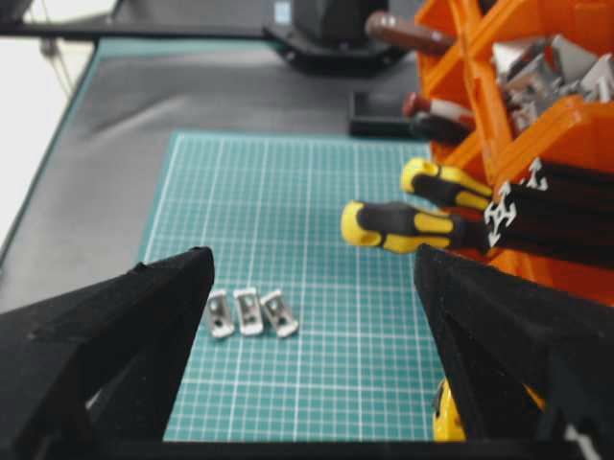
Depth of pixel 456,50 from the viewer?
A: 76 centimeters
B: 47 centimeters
B
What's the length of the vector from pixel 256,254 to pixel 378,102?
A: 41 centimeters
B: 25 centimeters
B
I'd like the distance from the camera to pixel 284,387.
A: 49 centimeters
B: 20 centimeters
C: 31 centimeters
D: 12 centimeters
A
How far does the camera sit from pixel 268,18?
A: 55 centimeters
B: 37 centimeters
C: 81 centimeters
C
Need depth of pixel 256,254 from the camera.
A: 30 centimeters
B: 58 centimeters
B
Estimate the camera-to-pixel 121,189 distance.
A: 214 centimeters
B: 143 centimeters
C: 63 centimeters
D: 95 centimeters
C
